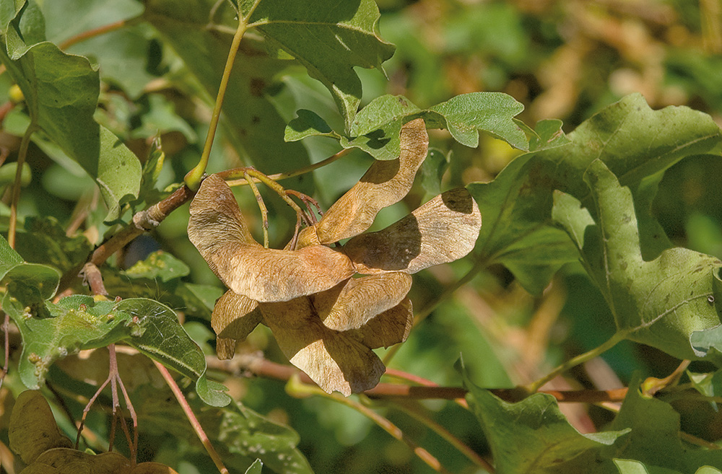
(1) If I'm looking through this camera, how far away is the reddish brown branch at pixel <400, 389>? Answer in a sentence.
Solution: The reddish brown branch at pixel <400, 389> sits about 8.6 in away.
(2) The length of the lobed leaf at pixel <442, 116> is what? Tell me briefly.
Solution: Somewhere around 1.8 in.
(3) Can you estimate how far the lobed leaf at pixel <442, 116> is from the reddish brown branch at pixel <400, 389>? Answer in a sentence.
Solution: I'd say 2.8 in.
